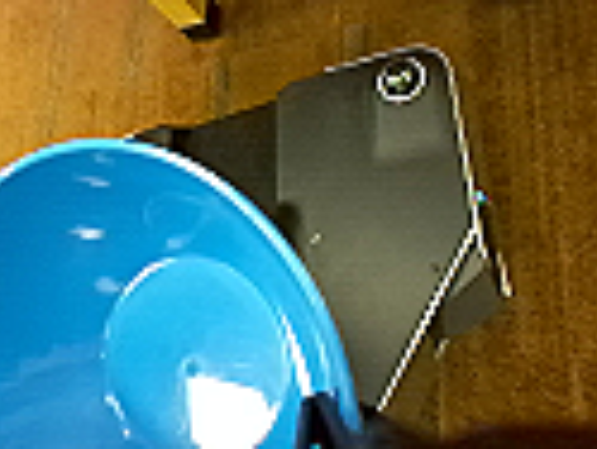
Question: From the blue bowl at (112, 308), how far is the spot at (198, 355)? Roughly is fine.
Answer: About 5 cm.

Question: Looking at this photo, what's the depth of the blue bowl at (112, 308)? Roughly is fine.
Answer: About 20 cm.

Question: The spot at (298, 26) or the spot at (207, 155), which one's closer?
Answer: The spot at (207, 155).

